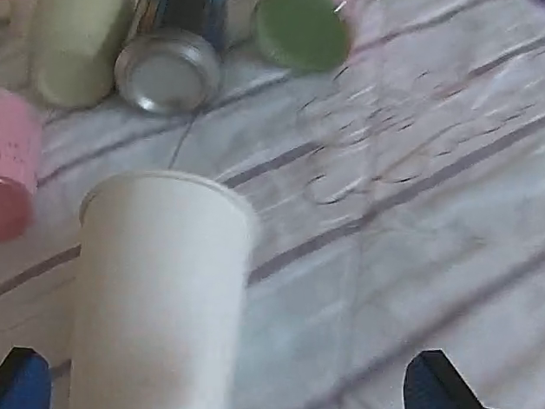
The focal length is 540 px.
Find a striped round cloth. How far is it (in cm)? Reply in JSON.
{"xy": [453, 283], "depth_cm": 21.8}
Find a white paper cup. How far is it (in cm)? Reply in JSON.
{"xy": [160, 305], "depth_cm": 17.7}
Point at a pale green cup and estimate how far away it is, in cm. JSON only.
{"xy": [72, 30], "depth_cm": 32.8}
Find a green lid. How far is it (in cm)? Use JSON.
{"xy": [307, 9], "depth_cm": 31.1}
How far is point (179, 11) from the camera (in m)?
0.31
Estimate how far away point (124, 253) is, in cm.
18.6
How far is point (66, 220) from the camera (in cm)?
28.6
